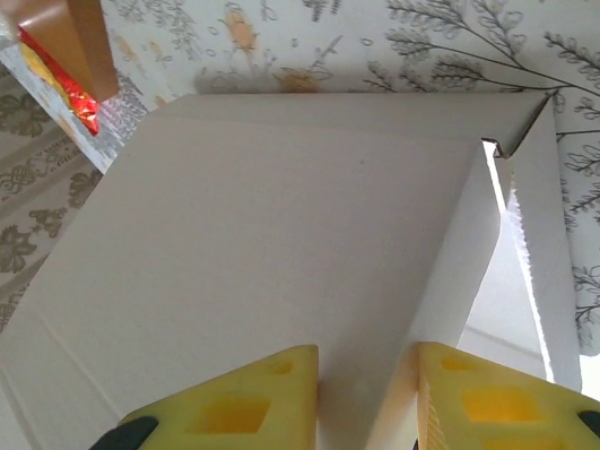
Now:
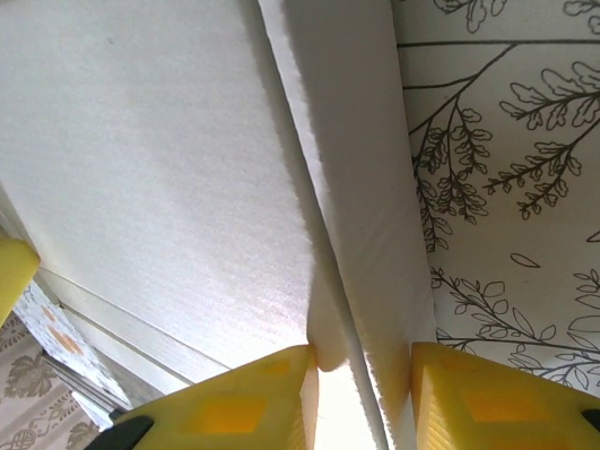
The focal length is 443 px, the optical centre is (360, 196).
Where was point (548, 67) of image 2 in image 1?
[587, 144]
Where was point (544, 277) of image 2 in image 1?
out of view
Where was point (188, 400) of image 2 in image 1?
on the gripper
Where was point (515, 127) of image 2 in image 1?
[578, 176]
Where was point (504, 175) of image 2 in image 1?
[580, 202]
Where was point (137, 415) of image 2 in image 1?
on the gripper
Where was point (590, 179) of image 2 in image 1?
out of view
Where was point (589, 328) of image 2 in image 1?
out of view
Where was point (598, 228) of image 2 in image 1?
out of view
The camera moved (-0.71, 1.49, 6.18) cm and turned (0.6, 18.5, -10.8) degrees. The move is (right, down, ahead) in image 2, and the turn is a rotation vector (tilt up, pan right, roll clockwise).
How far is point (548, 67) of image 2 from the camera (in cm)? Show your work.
Same point in image 1: (587, 144)
Lens distortion: small
With the camera's turn undone = (587, 144) rotated by (-0.6, -18.5, 10.8) degrees = (432, 180)
Parallax in x = 432 − 548 = -116 px
Pixels from centre = 432 − 360 = 72 px
Depth = (focal length × move right − pixels from centre × move ahead) / parallax = (443 × (-0.71) − 72 × 6.18) / (-116) = (-314.53 − 444.96) / (-116) = -759.49 / (-116) = 6.5 cm
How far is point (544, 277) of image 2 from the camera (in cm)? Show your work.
Same point in image 1: out of view, so can't triangulate
Depth by eye ≈ 8.7 cm
